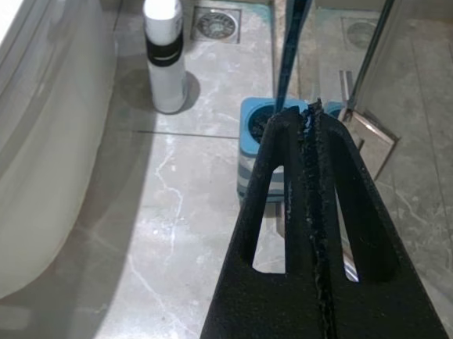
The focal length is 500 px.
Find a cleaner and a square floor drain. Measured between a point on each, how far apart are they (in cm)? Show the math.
Cleaner: pixel (163, 9), depth ≈ 72.0 cm
Square floor drain: pixel (216, 21), depth ≈ 102.6 cm
Offset in the image plane ≈ 8.2 cm
Depth offset = 102.6 − 72.0 = 30.6 cm
Straight-line distance = √(offset in the image plane² + depth offset²) = √(8.2² + 30.6²) = 31.7 cm
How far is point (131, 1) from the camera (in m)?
1.028
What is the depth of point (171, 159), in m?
0.846
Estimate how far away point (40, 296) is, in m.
0.710
